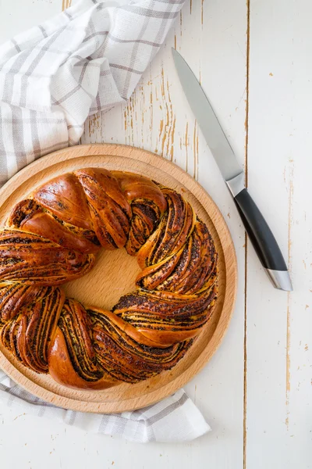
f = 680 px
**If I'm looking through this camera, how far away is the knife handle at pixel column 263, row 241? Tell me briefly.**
Its depth is about 0.784 meters.

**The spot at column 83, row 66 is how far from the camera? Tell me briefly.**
Approximately 0.769 meters.

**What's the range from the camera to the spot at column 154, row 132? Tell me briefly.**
Estimated at 0.801 meters.

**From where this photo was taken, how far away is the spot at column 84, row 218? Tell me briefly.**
0.707 meters or so.

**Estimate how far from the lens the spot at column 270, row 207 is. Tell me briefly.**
Roughly 0.811 meters.

